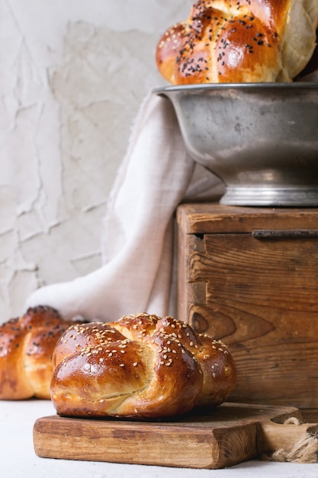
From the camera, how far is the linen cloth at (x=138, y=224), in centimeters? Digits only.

135.3

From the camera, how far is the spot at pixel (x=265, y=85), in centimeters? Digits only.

110.4

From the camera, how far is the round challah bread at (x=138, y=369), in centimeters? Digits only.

97.9

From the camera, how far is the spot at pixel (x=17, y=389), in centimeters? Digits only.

124.8

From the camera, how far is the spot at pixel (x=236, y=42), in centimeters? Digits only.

113.8

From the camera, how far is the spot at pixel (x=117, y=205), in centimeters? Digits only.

142.0

